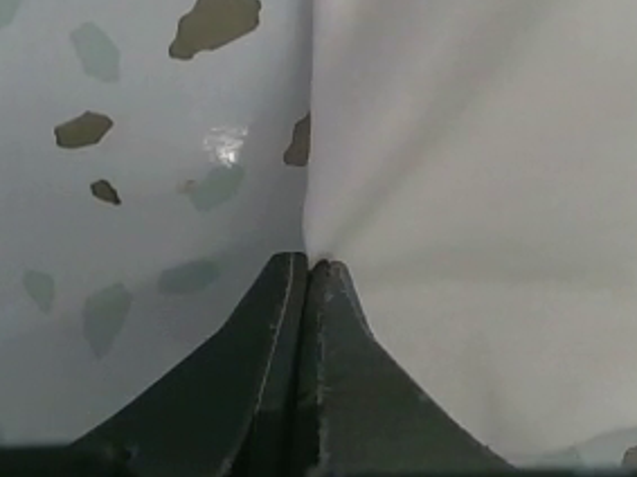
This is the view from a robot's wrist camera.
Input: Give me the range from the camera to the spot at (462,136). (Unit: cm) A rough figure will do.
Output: It's 18 cm away.
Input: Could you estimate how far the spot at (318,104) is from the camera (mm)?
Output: It's roughly 167 mm from the lens.
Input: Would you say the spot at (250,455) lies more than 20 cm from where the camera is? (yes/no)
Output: No
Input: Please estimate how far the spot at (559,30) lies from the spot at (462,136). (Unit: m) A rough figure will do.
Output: Straight line: 0.03 m.
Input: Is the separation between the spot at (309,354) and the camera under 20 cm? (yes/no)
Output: Yes
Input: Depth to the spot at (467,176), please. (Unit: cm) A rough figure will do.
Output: Approximately 18 cm.
